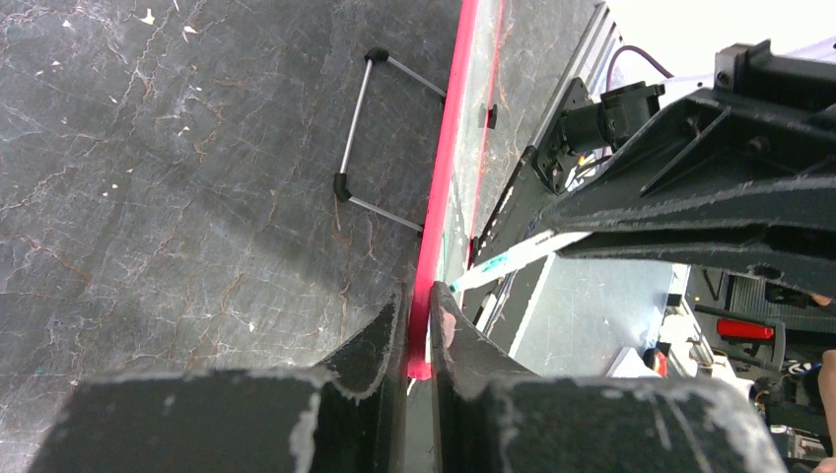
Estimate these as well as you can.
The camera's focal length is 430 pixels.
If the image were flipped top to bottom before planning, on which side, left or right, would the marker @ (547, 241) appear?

Right.

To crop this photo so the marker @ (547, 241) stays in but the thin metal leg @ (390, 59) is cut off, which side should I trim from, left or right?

Left.

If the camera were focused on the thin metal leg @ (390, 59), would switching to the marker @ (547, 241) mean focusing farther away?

No.

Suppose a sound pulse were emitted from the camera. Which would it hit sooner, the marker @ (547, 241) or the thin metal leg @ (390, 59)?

The marker.

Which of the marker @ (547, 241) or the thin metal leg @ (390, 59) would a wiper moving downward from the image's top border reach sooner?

The thin metal leg.

